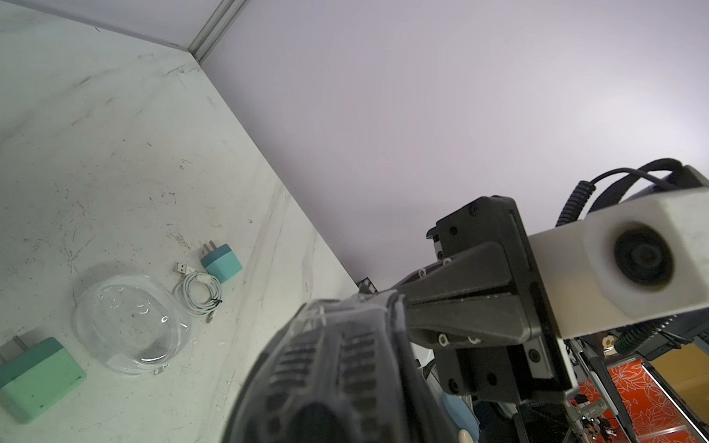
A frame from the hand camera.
[INFO] the spot at column 509, row 104 z distance from camera: 63.5 cm
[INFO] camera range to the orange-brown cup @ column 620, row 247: not found
[INFO] true distance the light blue charger @ column 224, row 265 to the spot at column 557, row 151: 70.8 cm
[INFO] depth to the spot at column 703, row 218: 8.5 cm
